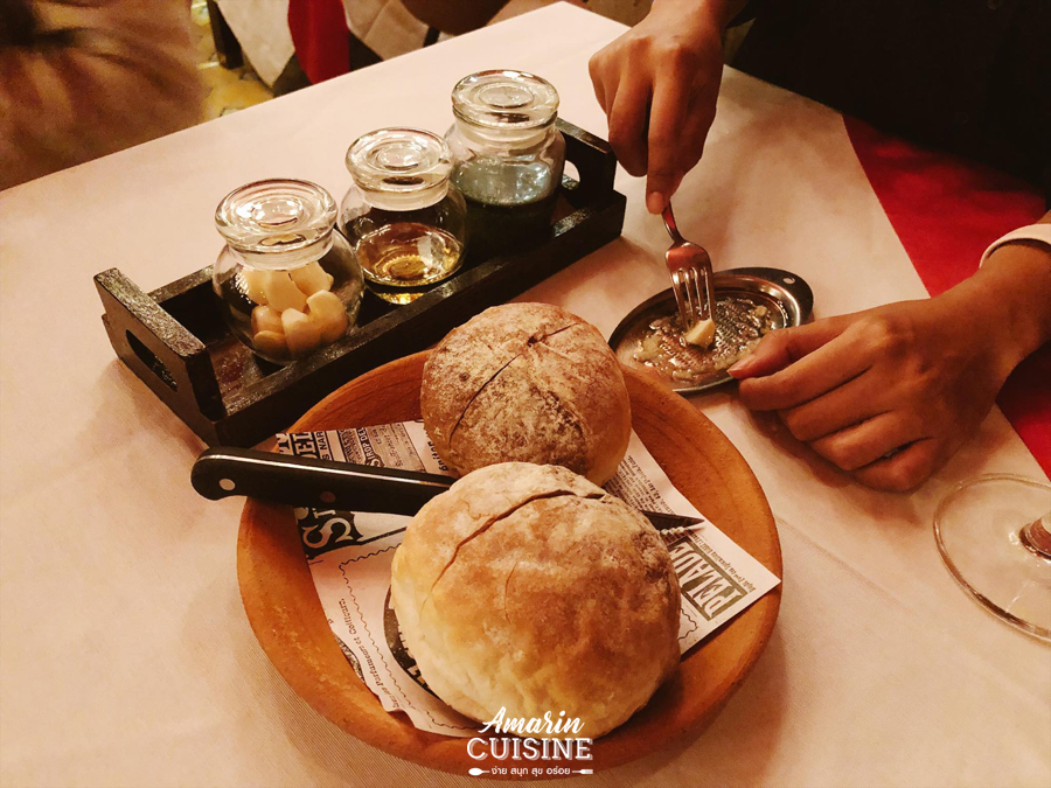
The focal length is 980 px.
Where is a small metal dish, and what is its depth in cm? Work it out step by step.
Location: (726, 283)
Opposite edges: (614, 353), (808, 285)
Size in the image = √((808 - 614)² + (353 - 285)²) = 206 px
Physical size ≈ 12.4 cm
Depth = focal length × physical size / size in the image = 980 × 12.4 / 206 = 59.0 cm
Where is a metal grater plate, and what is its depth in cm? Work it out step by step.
Location: (733, 327)
Opposite edges: (621, 362), (808, 287)
Size in the image = √((808 - 621)² + (362 - 287)²) = 201 px
Physical size ≈ 11.9 cm
Depth = focal length × physical size / size in the image = 980 × 11.9 / 201 = 58.0 cm
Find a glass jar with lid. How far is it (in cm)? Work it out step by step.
Location: (507, 158)
Opposite edges: (505, 69), (507, 251)
Size in the image = √((507 - 505)² + (251 - 69)²) = 182 px
Physical size ≈ 10.9 cm
Depth = focal length × physical size / size in the image = 980 × 10.9 / 182 = 58.7 cm
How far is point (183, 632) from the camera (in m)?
0.432
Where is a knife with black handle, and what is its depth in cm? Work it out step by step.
Location: (331, 483)
Opposite edges: (194, 469), (698, 522)
Size in the image = √((698 - 194)² + (522 - 469)²) = 507 px
Physical size ≈ 22.1 cm
Depth = focal length × physical size / size in the image = 980 × 22.1 / 507 = 42.7 cm
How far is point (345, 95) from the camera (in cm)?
75.7
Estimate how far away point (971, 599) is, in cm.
45.7
